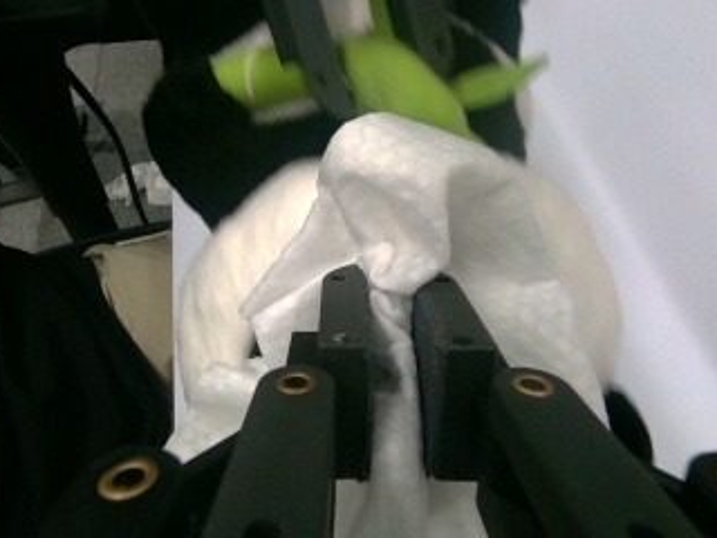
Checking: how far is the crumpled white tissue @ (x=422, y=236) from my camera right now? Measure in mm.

92 millimetres, roughly.

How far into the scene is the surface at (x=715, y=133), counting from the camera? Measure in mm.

I'd say 268 millimetres.

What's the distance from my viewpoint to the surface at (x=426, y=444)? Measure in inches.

The depth is 3.2 inches.

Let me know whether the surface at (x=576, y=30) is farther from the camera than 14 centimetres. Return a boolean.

True

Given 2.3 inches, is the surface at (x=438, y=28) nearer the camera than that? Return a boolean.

False

